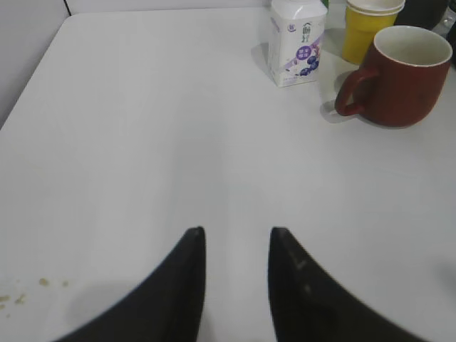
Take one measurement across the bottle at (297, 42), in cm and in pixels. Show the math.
Physical size: about 6.2 cm
Edges: (269, 41), (320, 44)
Size in pixels = sqrt((320 - 269)^2 + (44 - 41)^2) = 51 px
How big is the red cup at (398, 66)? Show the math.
Physical size: about 11.0 cm
Edges: (378, 123), (412, 27)
Size in pixels = sqrt((412 - 378)^2 + (123 - 27)^2) = 102 px
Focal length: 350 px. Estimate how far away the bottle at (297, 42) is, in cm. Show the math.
Distance from the camera = focal length * physical size / size in pixels = 350 * 6.2 / 51 = 42.5 cm
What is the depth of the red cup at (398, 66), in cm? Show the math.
Distance from the camera = focal length * physical size / size in pixels = 350 * 11.0 / 102 = 37.7 cm
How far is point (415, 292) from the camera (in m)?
0.278
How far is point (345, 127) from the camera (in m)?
0.401
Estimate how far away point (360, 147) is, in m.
0.381
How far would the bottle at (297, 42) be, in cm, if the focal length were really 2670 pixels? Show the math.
Distance from the camera = focal length * physical size / size in pixels = 2670 * 6.2 / 51 = 324.6 cm
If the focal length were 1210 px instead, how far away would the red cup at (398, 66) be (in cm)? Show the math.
Distance from the camera = focal length * physical size / size in pixels = 1210 * 11.0 / 102 = 130.5 cm
